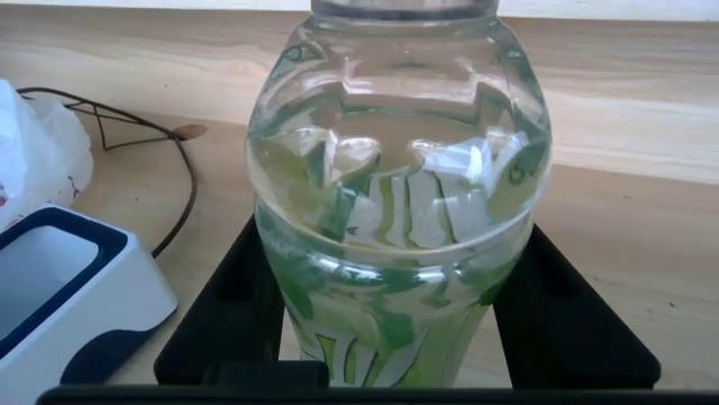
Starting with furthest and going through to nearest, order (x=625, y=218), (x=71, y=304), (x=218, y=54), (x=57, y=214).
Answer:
1. (x=218, y=54)
2. (x=625, y=218)
3. (x=57, y=214)
4. (x=71, y=304)

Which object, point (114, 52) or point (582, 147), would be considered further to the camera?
point (114, 52)

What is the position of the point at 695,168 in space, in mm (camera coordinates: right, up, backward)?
(305, 30, -325)

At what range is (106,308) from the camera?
19.6 cm

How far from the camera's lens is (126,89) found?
51.4cm

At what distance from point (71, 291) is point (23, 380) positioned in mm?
41

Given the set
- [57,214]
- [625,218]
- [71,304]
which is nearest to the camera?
[71,304]

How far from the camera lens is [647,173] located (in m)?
0.343

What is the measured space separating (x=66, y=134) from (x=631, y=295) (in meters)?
0.486

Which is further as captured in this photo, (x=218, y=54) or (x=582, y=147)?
(x=218, y=54)

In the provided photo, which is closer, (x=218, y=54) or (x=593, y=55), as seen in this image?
(x=593, y=55)

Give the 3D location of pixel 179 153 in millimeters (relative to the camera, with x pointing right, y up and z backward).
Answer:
(-209, 57, -433)

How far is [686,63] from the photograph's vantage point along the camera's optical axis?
0.927ft

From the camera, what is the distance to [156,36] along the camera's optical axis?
443 millimetres

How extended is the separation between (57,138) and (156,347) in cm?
23.7

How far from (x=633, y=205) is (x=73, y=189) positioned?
0.499 metres

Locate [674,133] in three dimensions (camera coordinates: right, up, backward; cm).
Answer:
(27.6, 5.9, -31.4)

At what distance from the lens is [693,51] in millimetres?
277

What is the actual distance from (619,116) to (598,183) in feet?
0.202

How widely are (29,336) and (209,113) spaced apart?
1.215ft

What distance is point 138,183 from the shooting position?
1.252 ft

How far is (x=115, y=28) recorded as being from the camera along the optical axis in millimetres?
456

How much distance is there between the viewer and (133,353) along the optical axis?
0.722ft
